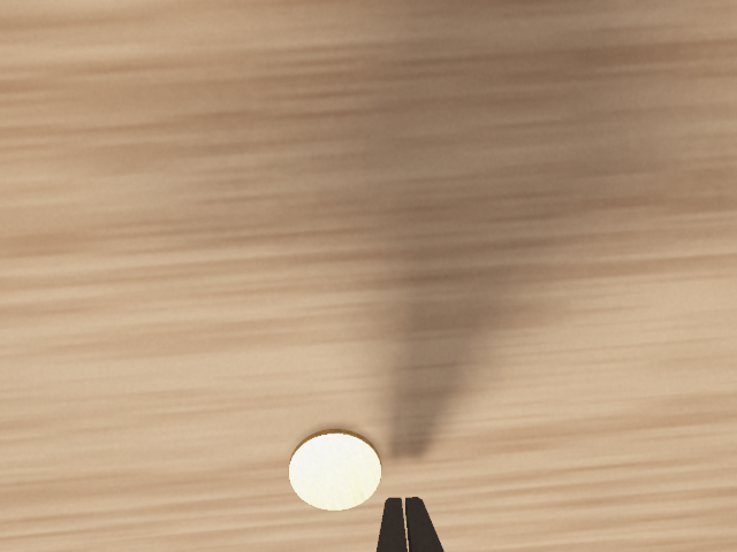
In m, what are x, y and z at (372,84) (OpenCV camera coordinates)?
(0.001, -0.039, 0.116)

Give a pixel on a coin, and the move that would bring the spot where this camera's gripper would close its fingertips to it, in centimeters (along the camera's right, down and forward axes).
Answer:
[335,469], offset (-1.7, -0.6, 0.7)

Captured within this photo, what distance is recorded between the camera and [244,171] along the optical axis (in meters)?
0.12

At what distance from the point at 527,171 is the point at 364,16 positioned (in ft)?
0.15

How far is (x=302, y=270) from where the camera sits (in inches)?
5.05

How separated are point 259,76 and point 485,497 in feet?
0.39

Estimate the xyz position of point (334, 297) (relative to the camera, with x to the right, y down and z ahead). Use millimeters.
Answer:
(-8, 5, 130)

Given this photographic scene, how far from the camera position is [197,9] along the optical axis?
11.0 cm

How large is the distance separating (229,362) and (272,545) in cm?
5.6

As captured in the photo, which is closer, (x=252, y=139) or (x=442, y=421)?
(x=252, y=139)

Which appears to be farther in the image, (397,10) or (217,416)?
(217,416)

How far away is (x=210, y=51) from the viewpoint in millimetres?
113

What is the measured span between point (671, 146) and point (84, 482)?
0.532 ft

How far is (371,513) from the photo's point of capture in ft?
0.49

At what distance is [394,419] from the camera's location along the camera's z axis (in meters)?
0.14

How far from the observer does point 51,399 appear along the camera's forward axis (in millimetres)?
137

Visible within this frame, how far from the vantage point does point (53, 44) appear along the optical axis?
0.11 m
